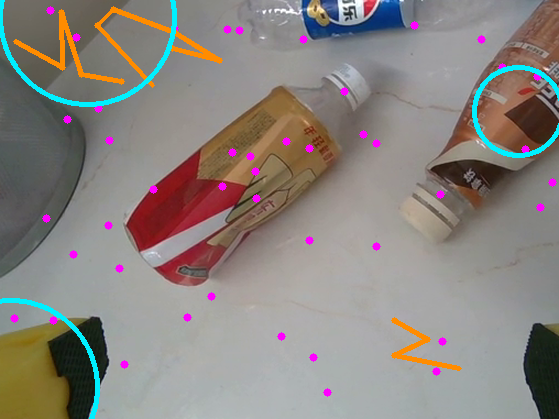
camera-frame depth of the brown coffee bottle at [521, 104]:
8.8 inches
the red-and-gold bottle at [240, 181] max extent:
7.1 inches
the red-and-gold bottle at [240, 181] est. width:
2.6 inches
